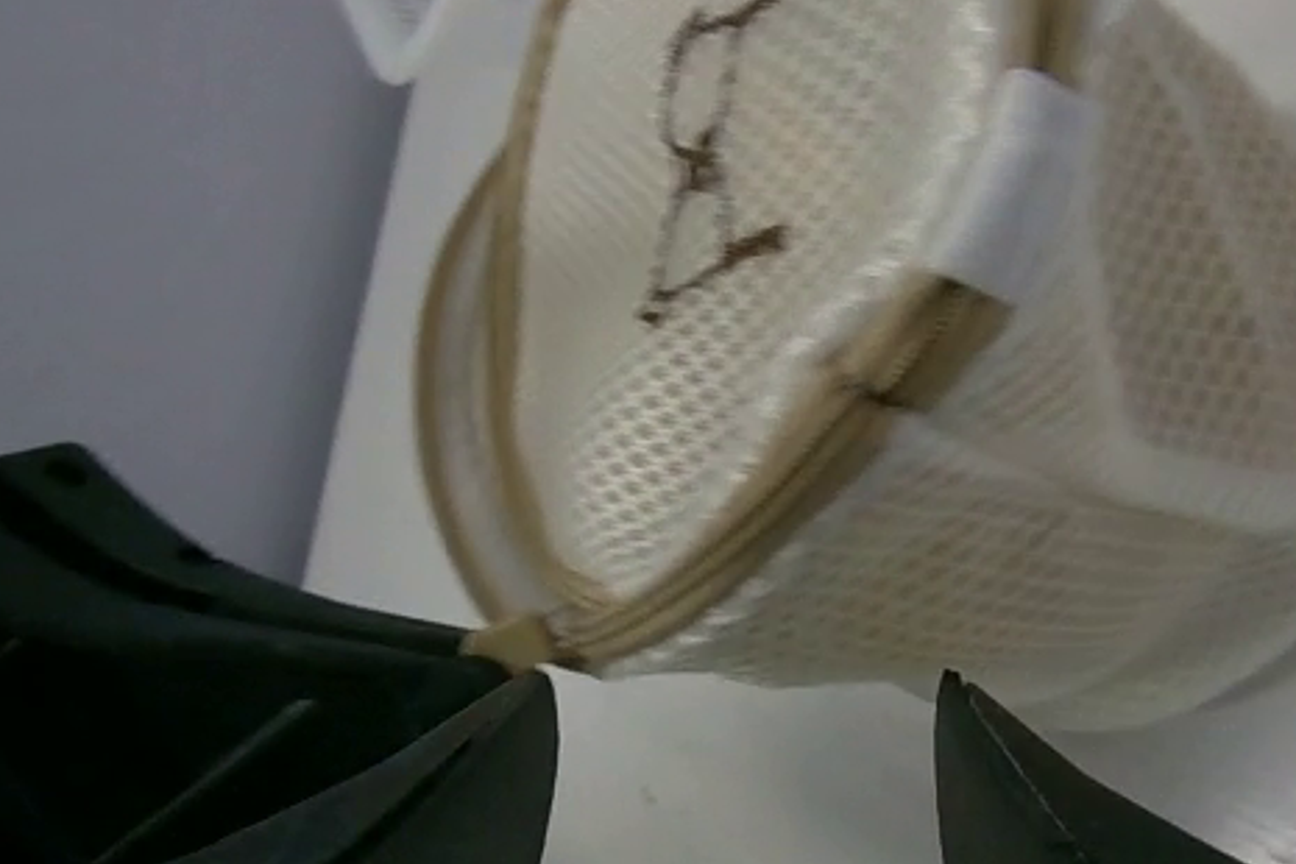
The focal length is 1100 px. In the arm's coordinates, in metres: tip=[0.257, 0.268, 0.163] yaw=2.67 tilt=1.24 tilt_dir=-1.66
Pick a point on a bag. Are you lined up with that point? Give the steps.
Bag: at (904, 321)
Spot straight below the gripper: (1257, 735)
Offset right in the picture ~ 0.034 m (measured in the arm's xy plane; from this camera angle, the point appears left of the landing spot)
Offset up in the picture ~ 0.044 m
Picture right, in the arm's axes = (cos(yaw), sin(yaw)) = (cos(2.67), sin(2.67)) = (-0.891, 0.454)
Picture up, in the arm's axes = (-sin(yaw), cos(yaw)) = (-0.454, -0.891)
Move = offset right * picture right + offset up * picture up = 0.034 * (-0.891, 0.454) + 0.044 * (-0.454, -0.891) = (-0.050, -0.024) m
New position = tip + move = (0.257, 0.268) + (-0.050, -0.024) = (0.207, 0.244) m
Length of the move = sqrt((-0.050)**2 + (-0.024)**2) = 0.055 m
Lined up (within 0.02 m)? 0.055 >= 0.02, so no
